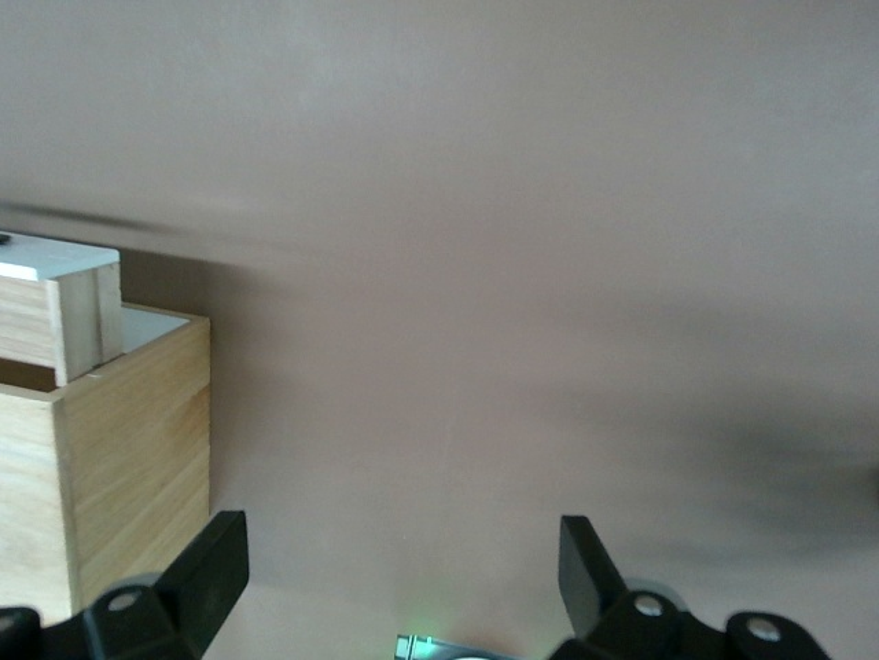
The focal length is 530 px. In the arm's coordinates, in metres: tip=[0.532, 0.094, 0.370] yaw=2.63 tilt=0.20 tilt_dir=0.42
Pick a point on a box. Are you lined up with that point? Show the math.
Box: at (124, 440)
Where the gripper would land: (473, 291)
Error right in the picture ~ -0.284 m
Error up in the picture ~ -0.105 m
Picture right, in the arm's axes = (cos(yaw), sin(yaw)) = (cos(2.63), sin(2.63)) = (-0.872, 0.490)
Picture up, in the arm's axes = (-sin(yaw), cos(yaw)) = (-0.490, -0.872)
Move = error right * picture right + error up * picture up = -0.284 * (-0.872, 0.490) + (-0.105) * (-0.490, -0.872) = (0.299, -0.048) m
New position = tip + move = (0.532, 0.094) + (0.299, -0.048) = (0.831, 0.046) m
Distance to move = sqrt(0.299**2 + (-0.048)**2) = 0.303 m
Lined up (within 0.02 m)? 0.303 >= 0.02, so no
